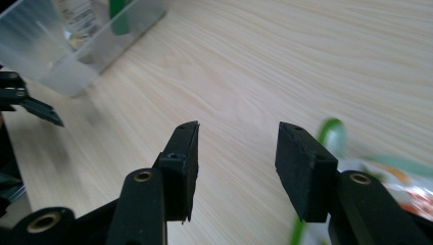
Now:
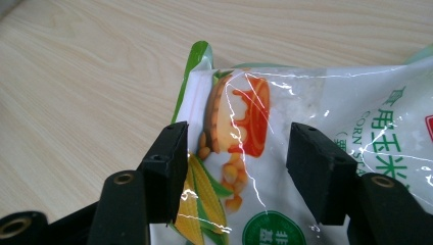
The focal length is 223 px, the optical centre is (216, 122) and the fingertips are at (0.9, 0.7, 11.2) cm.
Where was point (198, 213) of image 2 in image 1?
out of view
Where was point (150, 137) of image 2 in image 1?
[260, 196]
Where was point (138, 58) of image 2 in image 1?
[245, 112]
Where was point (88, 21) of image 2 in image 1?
[196, 66]
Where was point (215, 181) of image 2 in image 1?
out of view
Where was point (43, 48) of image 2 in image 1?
[157, 86]
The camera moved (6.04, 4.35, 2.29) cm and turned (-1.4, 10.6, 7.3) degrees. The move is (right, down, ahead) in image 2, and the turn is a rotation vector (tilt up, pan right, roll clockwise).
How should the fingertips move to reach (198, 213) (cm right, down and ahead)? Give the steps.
Same point in image 1: out of view, so can't triangulate
Depth ≈ 11.9 cm
Right of the camera = (x - centre x) * depth / focal length = (198 - 216) * 11.9 / 223 = -1.0 cm
Down from the camera = (y - centre y) * depth / focal length = (213 - 122) * 11.9 / 223 = 4.9 cm
Offset = (right, down, depth) - fingertips = (-1.0, 4.9, 11.9) - (0.9, 0.7, 11.2) = (-1.9, 4.2, 0.7) cm
Would the fingertips close on that exact spot? no
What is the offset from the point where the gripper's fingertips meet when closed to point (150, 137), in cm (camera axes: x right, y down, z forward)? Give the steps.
Same point in image 1: (260, 196)
Lens distortion: small
With the camera's turn undone = (260, 196) rotated by (1.4, -10.6, -7.3) degrees = (227, 185)
Disparity in x = 227 - 150 = 77 px
Pixels from centre = 227 - 216 = 11 px
Depth = (focal length * move right - pixels from centre * move ahead) / disparity = (223 * 6.04 - 11 * 2.29) / 77 = (1346.92 - 25.19) / 77 = 1321.73 / 77 = 17.2 cm
Right of the camera = (x - centre x) * depth / focal length = (150 - 216) * 17.2 / 223 = -5.1 cm
Down from the camera = (y - centre y) * depth / focal length = (137 - 122) * 17.2 / 223 = 1.2 cm
Offset = (right, down, depth) - fingertips = (-5.1, 1.2, 17.2) - (0.9, 0.7, 11.2) = (-6.0, 0.5, 6.0) cm
Would the fingertips close on that exact spot? no
